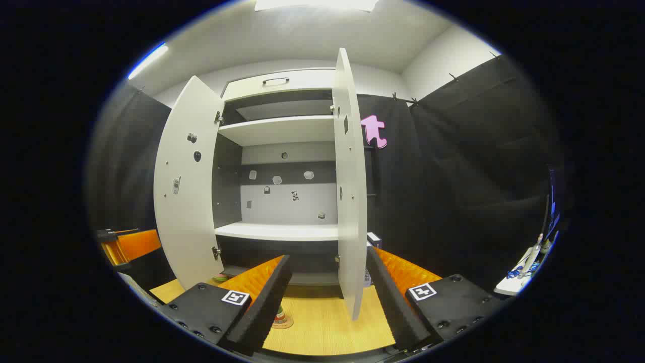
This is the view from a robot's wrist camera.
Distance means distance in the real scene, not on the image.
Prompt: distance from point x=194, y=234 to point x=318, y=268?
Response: 524 millimetres

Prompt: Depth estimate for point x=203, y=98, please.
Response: 381 millimetres

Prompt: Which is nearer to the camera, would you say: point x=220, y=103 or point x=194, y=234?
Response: point x=194, y=234

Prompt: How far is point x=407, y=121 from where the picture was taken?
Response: 1096 millimetres

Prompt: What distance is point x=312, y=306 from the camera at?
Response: 465 millimetres

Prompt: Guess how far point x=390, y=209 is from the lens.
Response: 1008 millimetres

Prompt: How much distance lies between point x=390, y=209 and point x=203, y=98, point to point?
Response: 1217 millimetres

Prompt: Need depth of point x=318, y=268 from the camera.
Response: 626 millimetres

